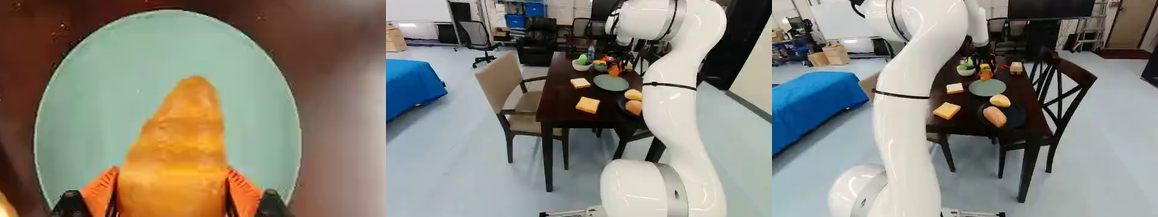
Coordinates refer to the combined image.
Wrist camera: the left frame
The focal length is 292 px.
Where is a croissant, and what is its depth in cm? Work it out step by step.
Position in the image: (173, 194)
Edges: (118, 192), (225, 192)
Size in the image = 225 - 118 = 107 px
True size ~ 5.9 cm
Depth = focal length * true size / size in the image = 292 * 5.9 / 107 = 16.1 cm
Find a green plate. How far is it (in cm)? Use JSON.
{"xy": [258, 84], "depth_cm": 28.9}
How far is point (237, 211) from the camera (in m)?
0.153
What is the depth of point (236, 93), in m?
0.293
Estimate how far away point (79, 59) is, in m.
0.283
